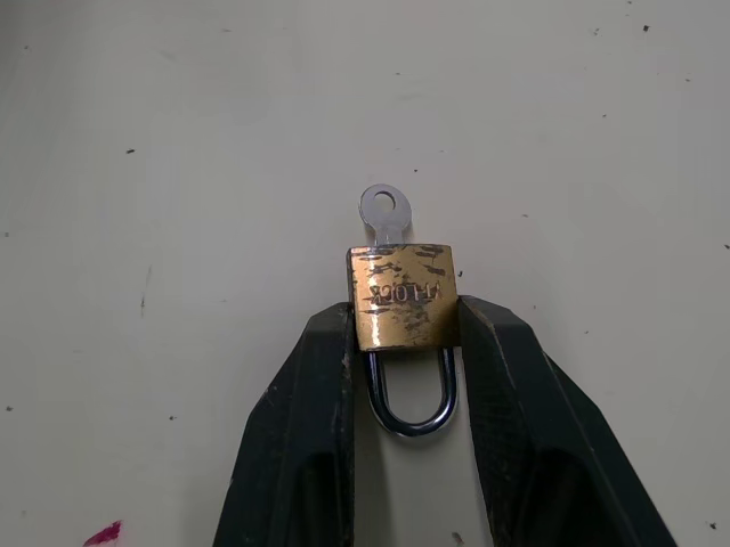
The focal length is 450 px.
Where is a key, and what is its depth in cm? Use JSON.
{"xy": [384, 212], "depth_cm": 11.1}
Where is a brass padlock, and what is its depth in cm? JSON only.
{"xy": [405, 299], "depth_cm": 9.9}
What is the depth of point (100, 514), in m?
0.089
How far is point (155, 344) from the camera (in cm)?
10.0
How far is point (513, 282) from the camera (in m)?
0.113
